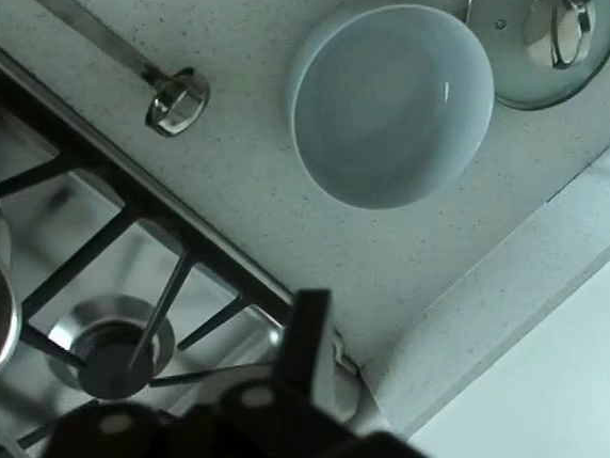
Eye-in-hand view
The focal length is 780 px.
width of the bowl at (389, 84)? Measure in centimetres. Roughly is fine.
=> 17 centimeters
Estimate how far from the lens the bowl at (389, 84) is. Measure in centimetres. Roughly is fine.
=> 68 centimeters
